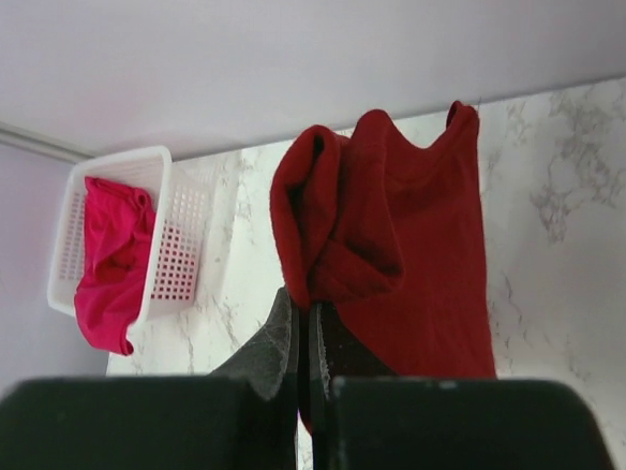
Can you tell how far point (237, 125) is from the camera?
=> 55.5 centimetres from the camera.
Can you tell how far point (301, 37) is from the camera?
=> 33.8 centimetres from the camera.
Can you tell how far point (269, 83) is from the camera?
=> 42.6 centimetres from the camera.
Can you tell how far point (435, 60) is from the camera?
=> 35.4 centimetres from the camera.
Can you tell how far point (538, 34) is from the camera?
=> 30.6 centimetres from the camera.
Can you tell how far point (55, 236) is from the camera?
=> 76.7 centimetres from the camera.
